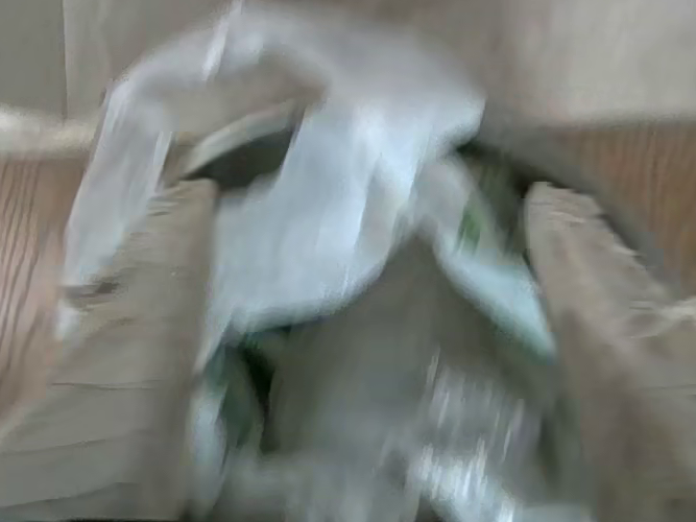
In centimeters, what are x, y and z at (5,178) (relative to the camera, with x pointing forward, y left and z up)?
(53.6, 28.1, 6.8)

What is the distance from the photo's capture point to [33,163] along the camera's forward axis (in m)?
0.53

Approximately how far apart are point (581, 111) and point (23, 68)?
0.40 meters

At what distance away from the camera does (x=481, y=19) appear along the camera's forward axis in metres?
0.48

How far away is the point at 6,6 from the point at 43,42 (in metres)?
0.04

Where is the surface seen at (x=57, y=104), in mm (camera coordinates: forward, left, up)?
(511, 227, 122)

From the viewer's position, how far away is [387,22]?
19.26 inches

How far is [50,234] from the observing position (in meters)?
0.53

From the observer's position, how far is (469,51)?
18.99 inches

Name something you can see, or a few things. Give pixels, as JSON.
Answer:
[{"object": "bag", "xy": [356, 104]}]

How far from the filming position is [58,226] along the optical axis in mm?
534

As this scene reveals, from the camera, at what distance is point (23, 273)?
1.765 ft

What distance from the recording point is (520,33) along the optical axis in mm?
477

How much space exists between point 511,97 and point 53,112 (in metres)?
0.34
